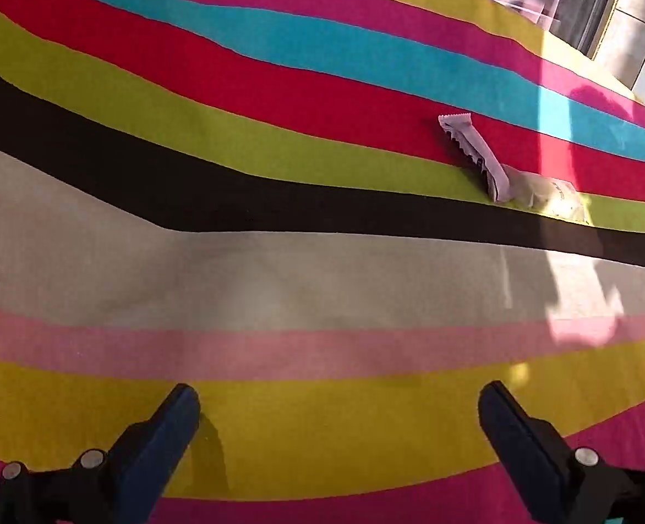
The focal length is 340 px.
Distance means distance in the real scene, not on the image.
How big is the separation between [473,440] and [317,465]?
0.07 m

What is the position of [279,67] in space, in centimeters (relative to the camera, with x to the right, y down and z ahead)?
(-3.6, -15.5, 23.6)

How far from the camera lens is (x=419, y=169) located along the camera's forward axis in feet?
0.80

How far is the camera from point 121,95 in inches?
5.87

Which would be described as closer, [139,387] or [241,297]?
[139,387]

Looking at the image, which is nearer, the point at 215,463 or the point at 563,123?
the point at 215,463

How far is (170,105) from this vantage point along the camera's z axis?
0.579 ft

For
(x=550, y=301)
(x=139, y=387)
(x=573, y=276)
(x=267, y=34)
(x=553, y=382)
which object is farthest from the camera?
(x=267, y=34)

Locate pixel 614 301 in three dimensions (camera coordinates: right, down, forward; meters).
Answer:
(0.225, 0.024, 0.189)

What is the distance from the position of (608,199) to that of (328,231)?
13.09 inches

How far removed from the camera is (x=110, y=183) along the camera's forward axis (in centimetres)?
14.5

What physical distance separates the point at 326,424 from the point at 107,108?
18.8 centimetres

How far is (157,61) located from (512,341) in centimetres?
26.6

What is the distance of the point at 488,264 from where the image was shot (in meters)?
0.19

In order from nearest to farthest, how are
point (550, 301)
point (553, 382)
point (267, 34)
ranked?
point (553, 382), point (550, 301), point (267, 34)

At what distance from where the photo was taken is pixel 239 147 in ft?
0.66

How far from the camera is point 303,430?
11.2 centimetres

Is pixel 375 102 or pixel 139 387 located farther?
pixel 375 102

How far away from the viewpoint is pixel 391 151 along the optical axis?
9.63 inches

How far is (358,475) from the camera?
4.00 inches

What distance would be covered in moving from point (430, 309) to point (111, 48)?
0.24 meters

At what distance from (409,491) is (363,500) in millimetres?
17

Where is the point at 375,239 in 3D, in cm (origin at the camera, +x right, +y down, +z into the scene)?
(2.9, -1.3, 18.7)
